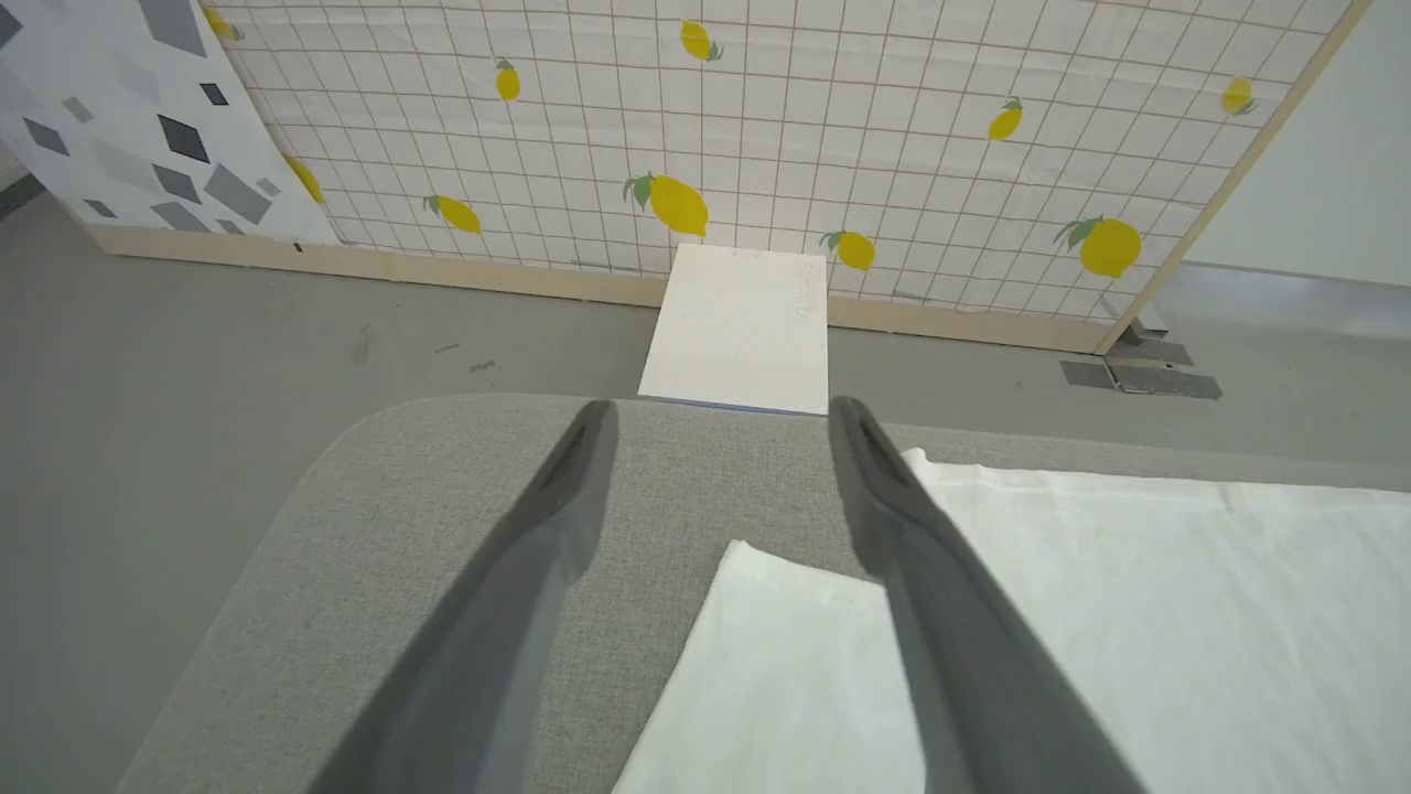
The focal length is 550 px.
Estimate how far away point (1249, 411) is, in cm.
78.6
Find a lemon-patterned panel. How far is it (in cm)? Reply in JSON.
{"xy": [771, 132], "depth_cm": 67.4}
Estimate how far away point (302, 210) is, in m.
0.86
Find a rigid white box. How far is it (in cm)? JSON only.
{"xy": [744, 331], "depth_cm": 70.0}
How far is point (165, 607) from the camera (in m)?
0.62
